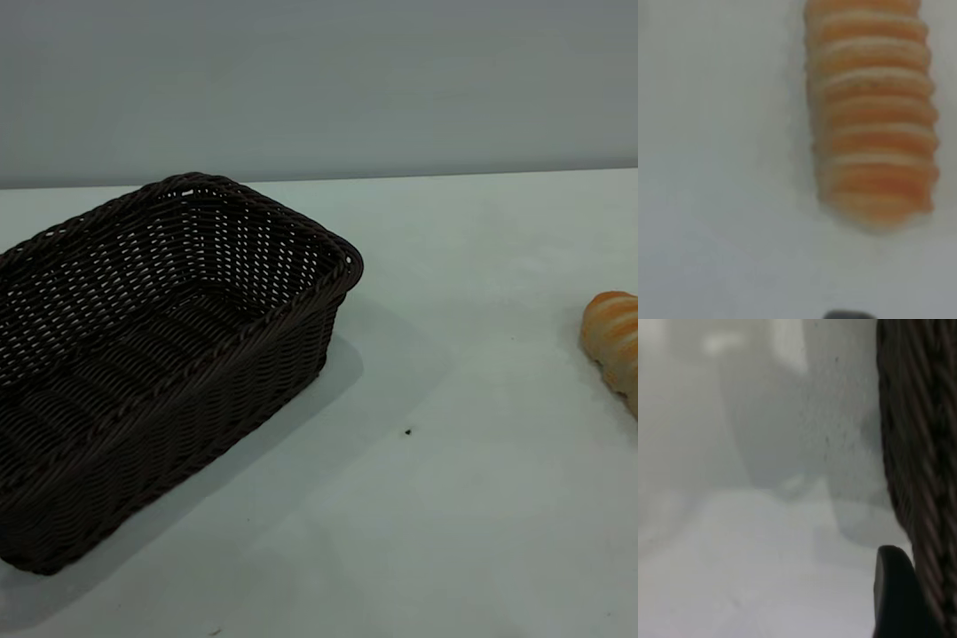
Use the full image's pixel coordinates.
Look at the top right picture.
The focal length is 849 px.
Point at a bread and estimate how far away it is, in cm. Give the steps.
Pixel: (869, 91)
Endpoints: (807, 103), (933, 90)
Apparent span = √((933 − 807)² + (103 − 90)²) = 127 px
True span ≈ 6.4 cm
Depth = focal length × true span ÷ apparent span = 849 × 6.4 ÷ 127 = 42.8 cm
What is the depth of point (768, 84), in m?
0.481
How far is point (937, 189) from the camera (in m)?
0.446
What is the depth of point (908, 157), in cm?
41.3
